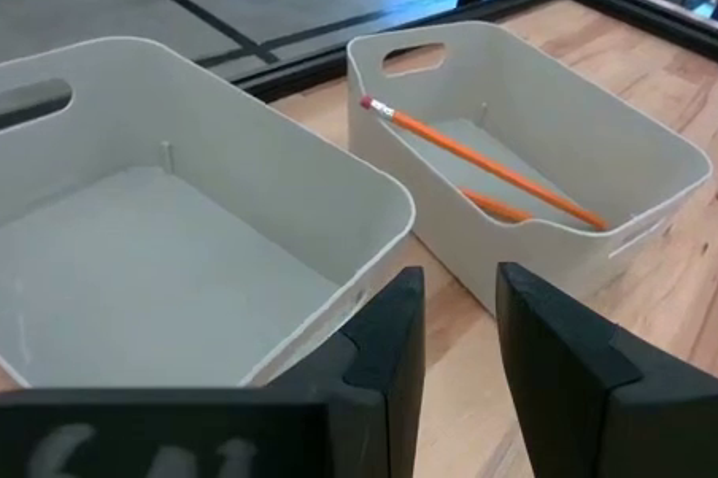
Relative to the jaws, the side-to-side position of the orange pencil @ column 413, row 126 is 0.4 inches to the left.
Relative to my fingers, the white bin @ column 148, row 239 is on my left.
